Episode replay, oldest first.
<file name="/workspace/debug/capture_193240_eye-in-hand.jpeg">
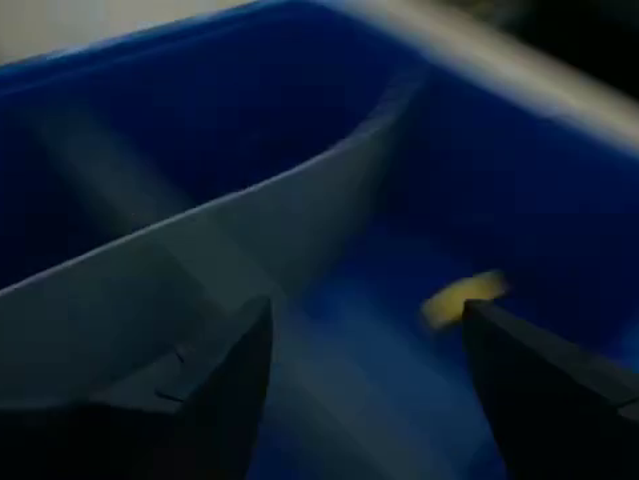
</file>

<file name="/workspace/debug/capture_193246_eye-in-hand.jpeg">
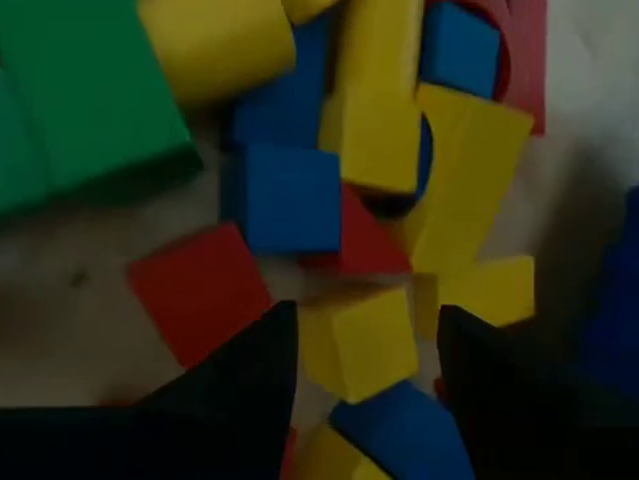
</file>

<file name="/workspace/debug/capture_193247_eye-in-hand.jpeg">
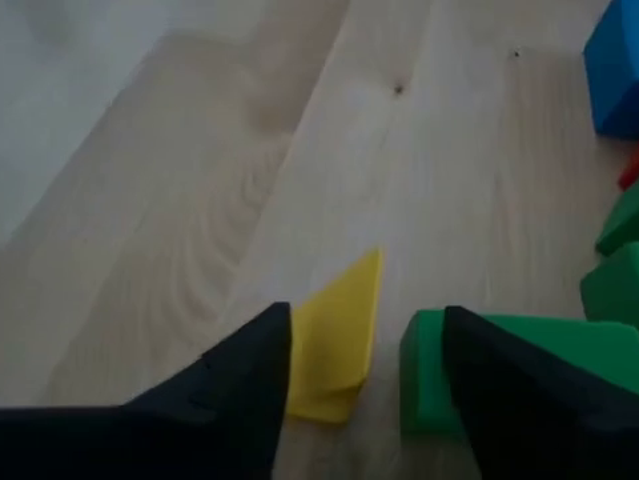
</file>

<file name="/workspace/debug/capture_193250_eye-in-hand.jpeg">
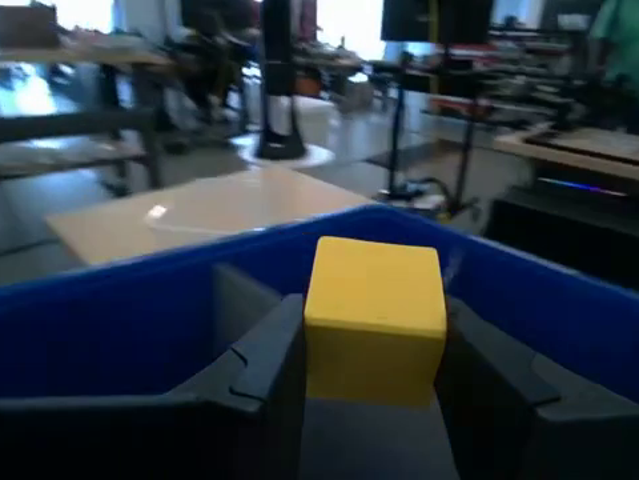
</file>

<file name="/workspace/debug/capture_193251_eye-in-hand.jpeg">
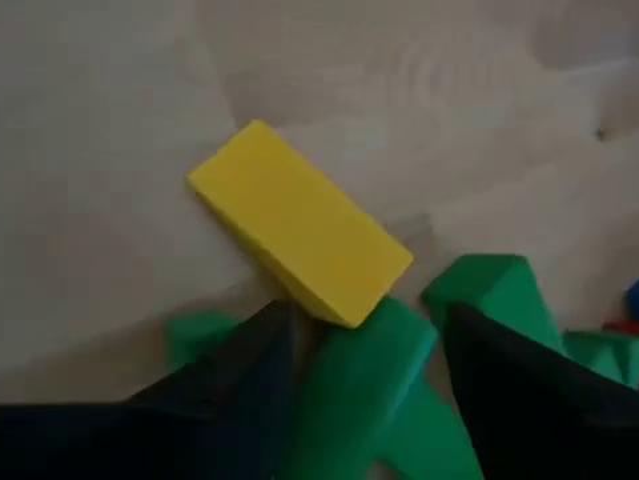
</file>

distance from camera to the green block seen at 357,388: 4.8in.
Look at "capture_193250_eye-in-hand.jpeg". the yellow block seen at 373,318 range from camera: 3.8in.
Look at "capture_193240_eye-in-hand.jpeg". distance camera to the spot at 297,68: 17.2in.
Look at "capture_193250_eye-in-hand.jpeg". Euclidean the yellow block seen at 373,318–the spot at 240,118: 169.5in.
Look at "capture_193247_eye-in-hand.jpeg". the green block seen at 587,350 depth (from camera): 4.3in.
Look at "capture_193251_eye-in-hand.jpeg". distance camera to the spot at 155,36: 4.9in.
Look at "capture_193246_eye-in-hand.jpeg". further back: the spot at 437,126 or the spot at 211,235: The spot at 437,126.
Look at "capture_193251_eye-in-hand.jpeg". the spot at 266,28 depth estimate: 5.5in.
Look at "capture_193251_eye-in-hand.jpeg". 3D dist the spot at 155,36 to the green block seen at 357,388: 4.5in.
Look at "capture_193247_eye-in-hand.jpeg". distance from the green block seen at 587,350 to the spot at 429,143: 4.1in.
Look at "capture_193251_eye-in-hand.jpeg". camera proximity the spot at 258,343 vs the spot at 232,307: The spot at 258,343.
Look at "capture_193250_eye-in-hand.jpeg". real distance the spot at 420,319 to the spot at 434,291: 0.5in.
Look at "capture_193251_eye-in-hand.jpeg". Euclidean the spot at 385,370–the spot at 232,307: 1.9in.
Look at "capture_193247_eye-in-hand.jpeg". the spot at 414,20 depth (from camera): 8.8in.
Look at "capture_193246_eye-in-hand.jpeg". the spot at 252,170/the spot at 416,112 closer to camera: The spot at 252,170.
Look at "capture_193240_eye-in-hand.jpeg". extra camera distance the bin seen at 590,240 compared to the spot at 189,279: 3.4in.
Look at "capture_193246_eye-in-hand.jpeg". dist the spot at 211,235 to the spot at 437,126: 3.3in.
